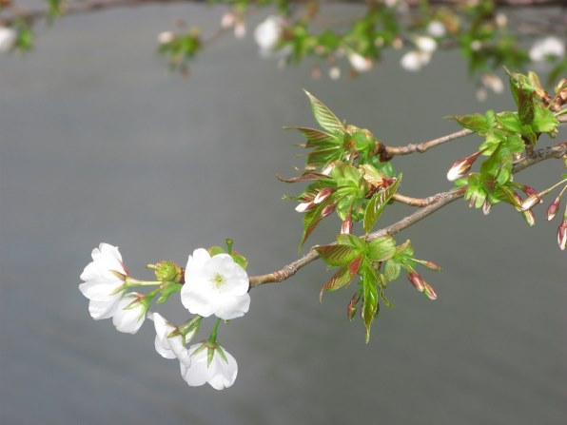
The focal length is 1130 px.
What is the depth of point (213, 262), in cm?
48.5
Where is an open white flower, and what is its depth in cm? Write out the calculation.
Pixel: (104, 280)
Endpoints: (98, 319), (107, 243)
Span in the image = √((107 - 98)² + (319 - 243)²) = 77 px
Real span ≈ 3.5 cm
Distance from the camera = focal length · real span / span in the image = 1130 · 3.5 / 77 = 51.4 cm
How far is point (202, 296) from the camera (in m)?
0.483
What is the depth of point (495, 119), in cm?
52.1
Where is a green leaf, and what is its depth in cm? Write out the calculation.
Pixel: (369, 301)
Endpoints: (367, 342), (369, 272)
Span in the image = √((369 - 367)² + (342 - 272)²) = 70 px
Real span ≈ 3.1 cm
Distance from the camera = focal length · real span / span in the image = 1130 · 3.1 / 70 = 50.0 cm
